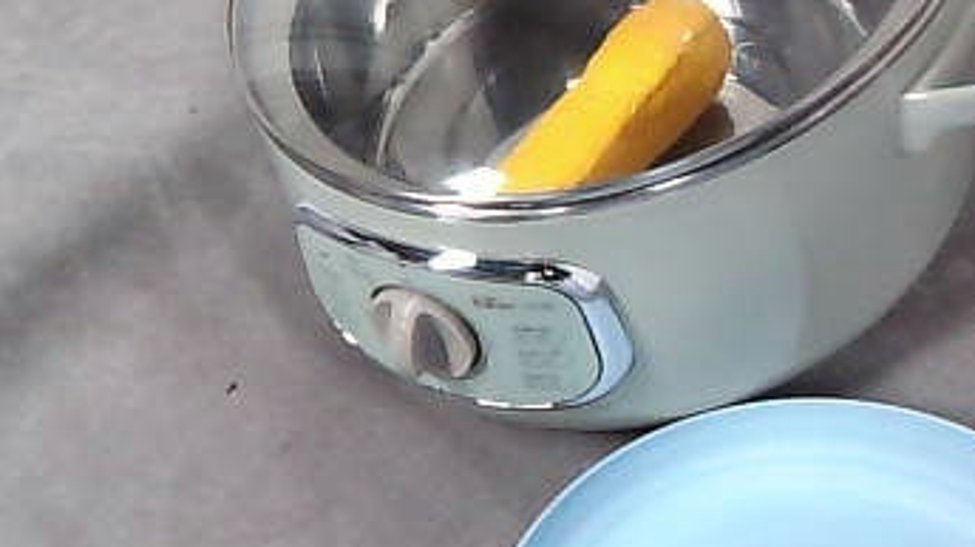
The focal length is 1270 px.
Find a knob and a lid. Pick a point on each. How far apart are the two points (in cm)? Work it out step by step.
Knob: pixel (423, 338), depth ≈ 40.4 cm
Lid: pixel (406, 35), depth ≈ 50.0 cm
Difference across the image ≈ 12.5 cm
Depth difference = 50.0 - 40.4 = 9.6 cm
Total distance = √(difference across the image² + depth difference²) = √(12.5² + 9.6²) = 15.8 cm
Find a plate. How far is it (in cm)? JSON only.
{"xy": [916, 542], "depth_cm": 41.1}
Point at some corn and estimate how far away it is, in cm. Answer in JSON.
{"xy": [650, 77], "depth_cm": 43.6}
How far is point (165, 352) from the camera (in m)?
0.565
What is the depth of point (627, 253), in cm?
36.7
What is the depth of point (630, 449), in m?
0.436
